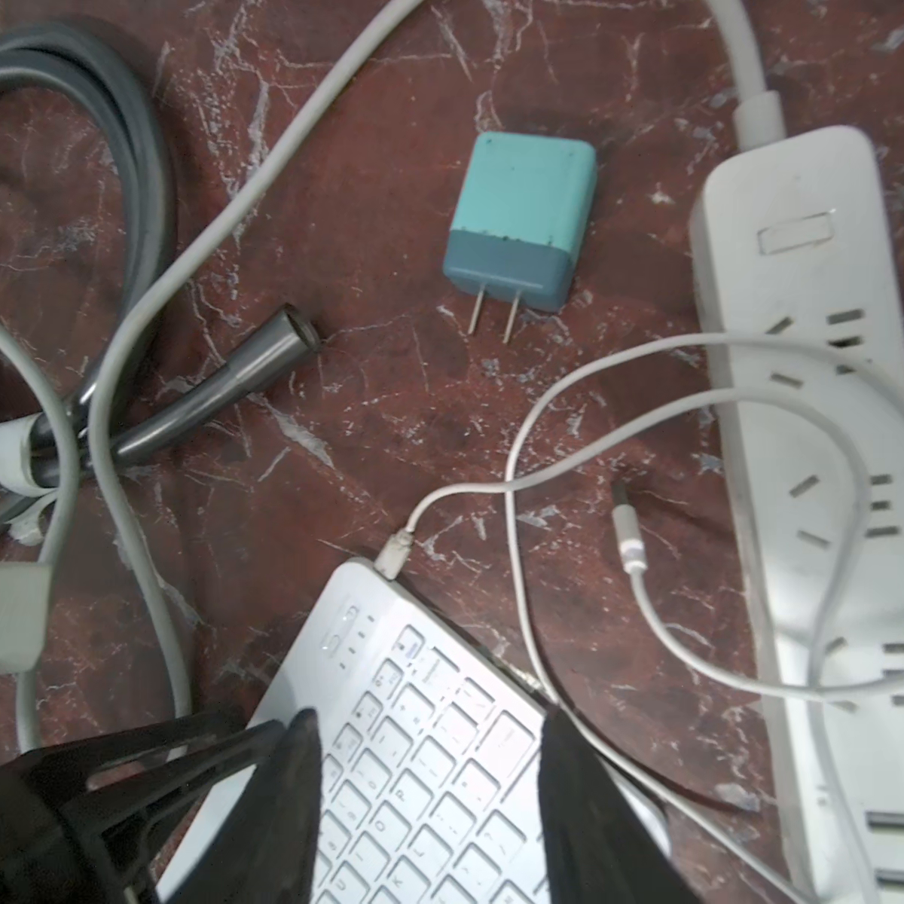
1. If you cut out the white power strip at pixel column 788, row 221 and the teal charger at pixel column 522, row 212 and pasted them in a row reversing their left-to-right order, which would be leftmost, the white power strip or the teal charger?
the white power strip
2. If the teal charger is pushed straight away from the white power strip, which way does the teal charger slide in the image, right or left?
left
